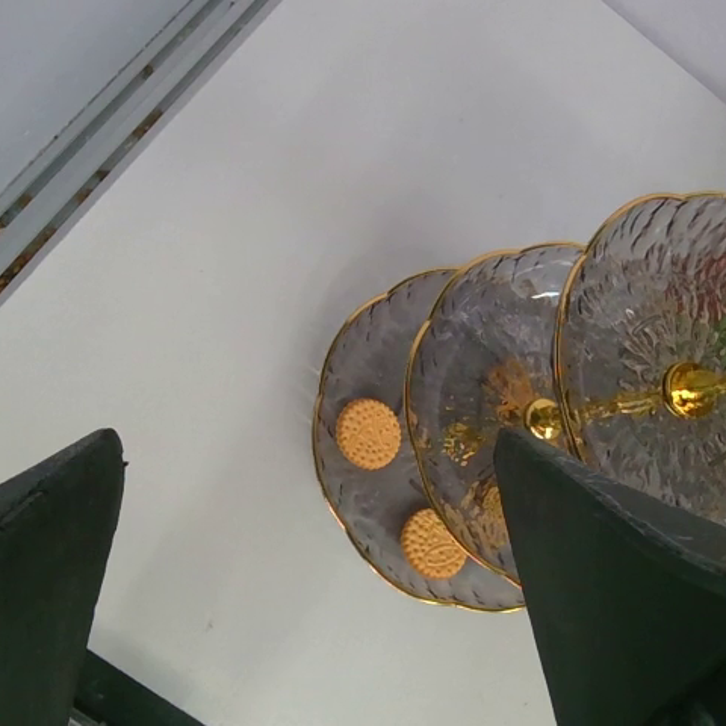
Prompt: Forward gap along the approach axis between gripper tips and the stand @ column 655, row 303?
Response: 0.10 m

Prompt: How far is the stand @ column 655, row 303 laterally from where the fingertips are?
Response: right by 0.14 m

